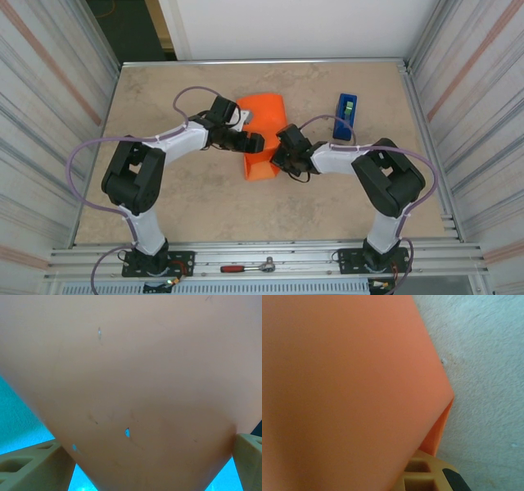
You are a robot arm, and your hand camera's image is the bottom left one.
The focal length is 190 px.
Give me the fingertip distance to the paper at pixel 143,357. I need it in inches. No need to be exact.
2 in in a straight line.
